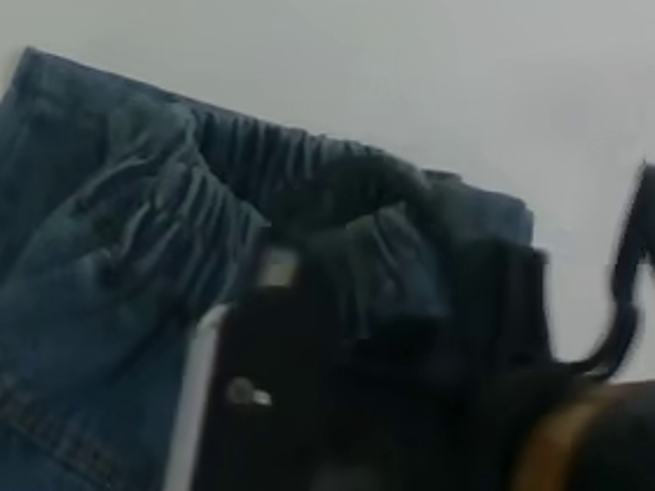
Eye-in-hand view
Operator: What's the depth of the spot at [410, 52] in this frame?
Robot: 50.4 centimeters
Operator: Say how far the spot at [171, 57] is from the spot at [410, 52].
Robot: 8.4 centimeters
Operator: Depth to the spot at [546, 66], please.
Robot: 51.4 centimeters
